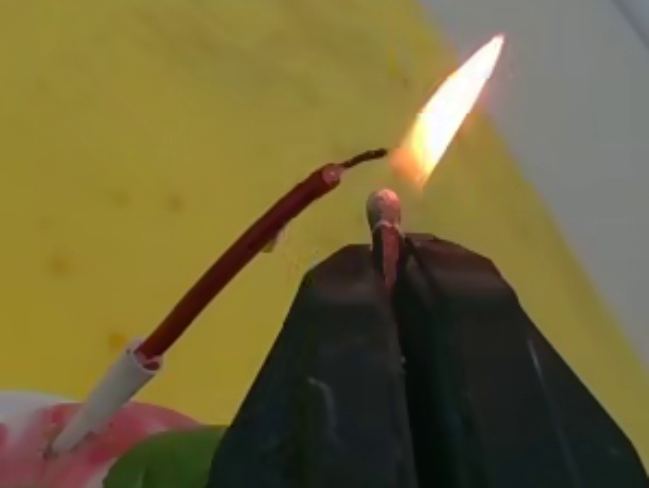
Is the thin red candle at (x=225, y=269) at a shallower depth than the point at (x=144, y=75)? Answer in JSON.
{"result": true}
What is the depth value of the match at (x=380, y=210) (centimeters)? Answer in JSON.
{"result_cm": 11.1}
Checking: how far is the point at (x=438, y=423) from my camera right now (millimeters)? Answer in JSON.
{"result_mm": 70}
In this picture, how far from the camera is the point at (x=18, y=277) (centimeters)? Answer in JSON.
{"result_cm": 22.8}
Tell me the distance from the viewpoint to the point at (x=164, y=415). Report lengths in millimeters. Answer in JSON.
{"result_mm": 146}
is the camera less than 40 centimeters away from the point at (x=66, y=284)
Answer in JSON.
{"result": true}
